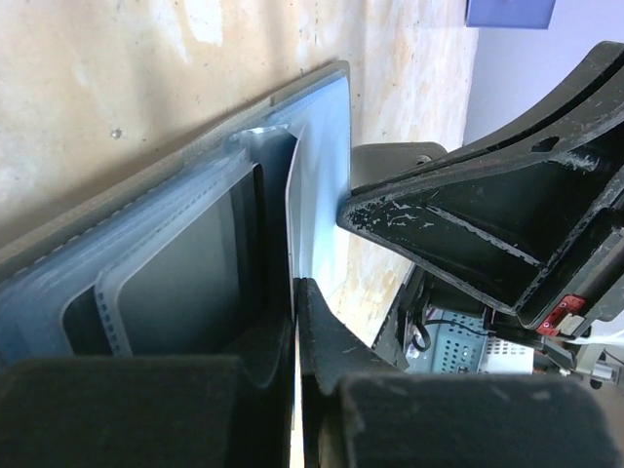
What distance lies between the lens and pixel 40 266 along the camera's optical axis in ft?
0.220

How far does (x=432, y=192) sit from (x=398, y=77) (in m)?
0.112

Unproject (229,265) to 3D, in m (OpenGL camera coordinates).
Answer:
(-0.022, -0.009, -0.114)

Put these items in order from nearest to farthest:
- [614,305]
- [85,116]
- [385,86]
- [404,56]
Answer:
[85,116], [614,305], [385,86], [404,56]

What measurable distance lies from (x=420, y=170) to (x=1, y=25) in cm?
14.3

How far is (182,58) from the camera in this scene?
91 millimetres

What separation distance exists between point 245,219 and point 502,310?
0.117m

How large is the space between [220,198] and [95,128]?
3.6cm

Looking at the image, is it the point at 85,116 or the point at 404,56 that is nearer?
the point at 85,116

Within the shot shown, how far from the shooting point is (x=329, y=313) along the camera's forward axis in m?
0.107

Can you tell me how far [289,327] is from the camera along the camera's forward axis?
0.099m

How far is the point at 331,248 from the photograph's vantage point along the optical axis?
0.605 feet

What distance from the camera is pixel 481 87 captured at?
64.2cm

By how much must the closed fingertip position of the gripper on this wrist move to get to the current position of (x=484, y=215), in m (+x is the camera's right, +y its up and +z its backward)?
(0.072, 0.026, -0.017)

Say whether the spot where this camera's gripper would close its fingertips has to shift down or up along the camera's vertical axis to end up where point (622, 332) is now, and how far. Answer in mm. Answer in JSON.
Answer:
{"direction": "down", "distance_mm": 68}

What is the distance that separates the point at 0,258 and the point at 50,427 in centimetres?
4.6

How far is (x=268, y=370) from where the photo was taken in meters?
0.073

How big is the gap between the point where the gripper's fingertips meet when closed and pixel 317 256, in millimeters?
26

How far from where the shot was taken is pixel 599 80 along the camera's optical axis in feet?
0.506

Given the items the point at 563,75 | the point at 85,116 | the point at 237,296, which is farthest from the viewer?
the point at 563,75

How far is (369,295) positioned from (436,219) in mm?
131

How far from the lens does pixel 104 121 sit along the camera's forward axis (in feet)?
0.249

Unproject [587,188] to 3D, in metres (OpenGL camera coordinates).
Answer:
(0.095, 0.016, -0.148)

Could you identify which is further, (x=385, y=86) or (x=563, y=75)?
(x=563, y=75)

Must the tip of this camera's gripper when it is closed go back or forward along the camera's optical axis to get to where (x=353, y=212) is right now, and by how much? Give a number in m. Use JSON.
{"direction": "forward", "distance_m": 0.026}

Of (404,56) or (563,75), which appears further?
(563,75)

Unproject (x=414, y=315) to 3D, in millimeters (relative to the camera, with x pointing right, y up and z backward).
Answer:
(104, -83, -431)
